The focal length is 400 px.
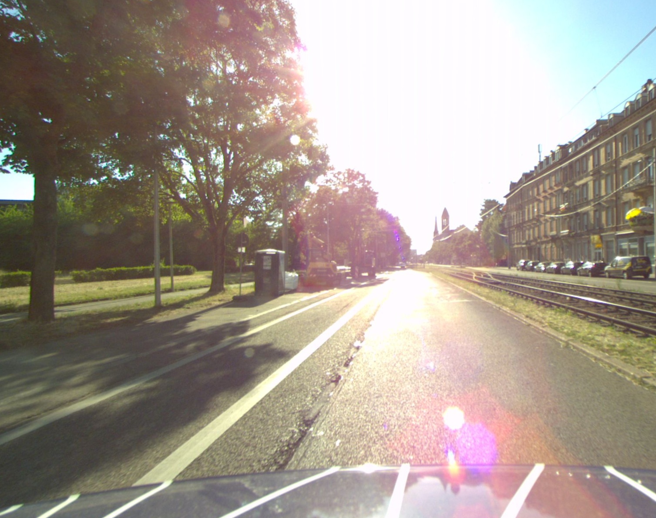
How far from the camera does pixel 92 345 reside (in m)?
9.90

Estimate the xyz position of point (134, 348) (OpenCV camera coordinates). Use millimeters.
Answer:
(-3914, 1904, 9327)

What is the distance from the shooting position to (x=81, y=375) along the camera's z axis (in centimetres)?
729

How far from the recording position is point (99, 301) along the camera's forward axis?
18176 millimetres

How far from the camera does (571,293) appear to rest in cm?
1670

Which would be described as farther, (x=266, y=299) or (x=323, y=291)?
(x=323, y=291)

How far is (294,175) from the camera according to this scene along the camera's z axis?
2100 centimetres

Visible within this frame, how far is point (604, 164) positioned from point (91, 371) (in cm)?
4844

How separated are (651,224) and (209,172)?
35056 mm

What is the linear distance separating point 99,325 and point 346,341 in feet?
23.7

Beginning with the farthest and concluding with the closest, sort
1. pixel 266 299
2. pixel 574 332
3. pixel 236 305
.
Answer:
1. pixel 266 299
2. pixel 236 305
3. pixel 574 332

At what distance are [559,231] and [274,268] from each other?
49.0 m

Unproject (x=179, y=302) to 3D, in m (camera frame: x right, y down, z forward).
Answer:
(-5.58, 1.74, 17.11)

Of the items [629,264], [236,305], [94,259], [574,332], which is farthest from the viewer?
[94,259]

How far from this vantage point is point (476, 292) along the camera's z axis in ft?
60.2

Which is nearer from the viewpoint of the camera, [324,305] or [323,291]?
[324,305]

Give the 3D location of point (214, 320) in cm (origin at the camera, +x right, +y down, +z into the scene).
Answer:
(-332, 192, 1326)

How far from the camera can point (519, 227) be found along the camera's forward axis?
7276 centimetres

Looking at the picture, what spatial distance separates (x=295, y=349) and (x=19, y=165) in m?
9.45

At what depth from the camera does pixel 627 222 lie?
35.3 metres

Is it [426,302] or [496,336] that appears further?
[426,302]

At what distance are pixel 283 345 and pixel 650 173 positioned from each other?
39159 mm

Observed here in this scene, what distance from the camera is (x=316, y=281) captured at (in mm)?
30997
